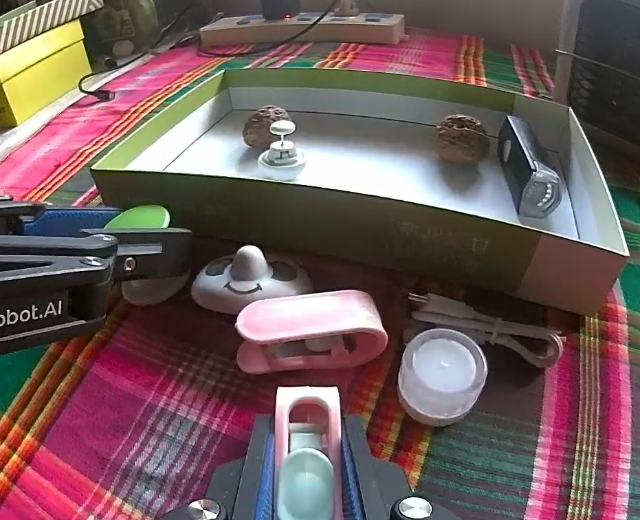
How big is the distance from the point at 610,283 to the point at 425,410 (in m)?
0.090

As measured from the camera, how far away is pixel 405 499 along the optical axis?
0.076m

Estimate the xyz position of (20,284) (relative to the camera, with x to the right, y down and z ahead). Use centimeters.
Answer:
(-6.5, 0.3, 7.6)

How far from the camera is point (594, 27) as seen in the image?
20.9 centimetres

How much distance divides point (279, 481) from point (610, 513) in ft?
0.352

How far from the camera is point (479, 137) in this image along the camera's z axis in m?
0.213

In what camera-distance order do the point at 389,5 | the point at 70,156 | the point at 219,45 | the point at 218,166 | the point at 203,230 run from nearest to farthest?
the point at 203,230
the point at 218,166
the point at 70,156
the point at 219,45
the point at 389,5

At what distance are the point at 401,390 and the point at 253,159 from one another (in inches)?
6.69

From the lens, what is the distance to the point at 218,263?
0.517 feet

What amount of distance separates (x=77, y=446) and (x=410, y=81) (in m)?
0.265

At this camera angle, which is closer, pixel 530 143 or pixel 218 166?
pixel 530 143

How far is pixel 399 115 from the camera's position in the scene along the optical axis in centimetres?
26.9

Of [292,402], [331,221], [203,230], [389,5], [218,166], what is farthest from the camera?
[389,5]

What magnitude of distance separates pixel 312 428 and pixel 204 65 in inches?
17.20

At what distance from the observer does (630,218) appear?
19.8cm

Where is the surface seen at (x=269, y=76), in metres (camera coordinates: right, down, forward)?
(-0.034, -0.131, 0.280)

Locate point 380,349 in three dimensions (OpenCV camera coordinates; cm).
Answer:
(2.0, 2.9, 13.5)

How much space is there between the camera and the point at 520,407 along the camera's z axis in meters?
0.126

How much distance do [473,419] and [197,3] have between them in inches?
28.46

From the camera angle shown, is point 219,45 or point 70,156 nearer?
point 70,156

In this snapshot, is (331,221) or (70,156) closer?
(331,221)

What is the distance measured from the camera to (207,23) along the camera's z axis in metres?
0.627

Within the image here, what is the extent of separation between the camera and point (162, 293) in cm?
16.6
